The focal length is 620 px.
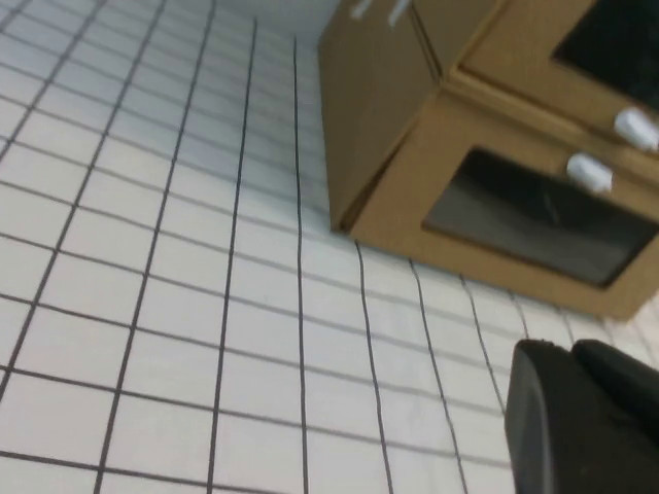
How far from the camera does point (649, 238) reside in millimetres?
474

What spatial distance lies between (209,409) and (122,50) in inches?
12.72

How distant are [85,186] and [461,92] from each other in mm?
230

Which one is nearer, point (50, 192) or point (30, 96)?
point (50, 192)

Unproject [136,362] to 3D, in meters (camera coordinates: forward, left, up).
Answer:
(0.304, 0.091, -0.052)

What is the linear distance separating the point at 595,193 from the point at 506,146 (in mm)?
86

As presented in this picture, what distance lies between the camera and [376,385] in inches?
14.39

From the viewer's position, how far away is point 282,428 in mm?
316

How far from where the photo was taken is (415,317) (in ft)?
1.398

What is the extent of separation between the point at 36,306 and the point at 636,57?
36.1 cm

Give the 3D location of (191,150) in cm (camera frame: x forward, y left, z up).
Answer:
(44.6, 9.4, 7.5)

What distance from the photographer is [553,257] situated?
480mm

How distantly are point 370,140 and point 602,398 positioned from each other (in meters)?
0.365

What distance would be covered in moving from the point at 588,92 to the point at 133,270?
292mm

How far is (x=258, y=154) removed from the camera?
0.482m

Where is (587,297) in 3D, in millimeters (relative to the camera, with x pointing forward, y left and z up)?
(513, -216, -35)

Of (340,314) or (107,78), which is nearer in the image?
(340,314)

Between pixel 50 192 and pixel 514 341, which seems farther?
pixel 514 341

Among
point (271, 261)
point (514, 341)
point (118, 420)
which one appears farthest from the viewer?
point (514, 341)

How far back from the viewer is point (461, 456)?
0.358 metres

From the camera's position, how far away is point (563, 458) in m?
0.075

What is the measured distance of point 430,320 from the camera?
0.431 meters

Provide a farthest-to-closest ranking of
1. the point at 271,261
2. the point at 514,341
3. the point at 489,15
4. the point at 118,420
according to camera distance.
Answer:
the point at 514,341
the point at 271,261
the point at 489,15
the point at 118,420
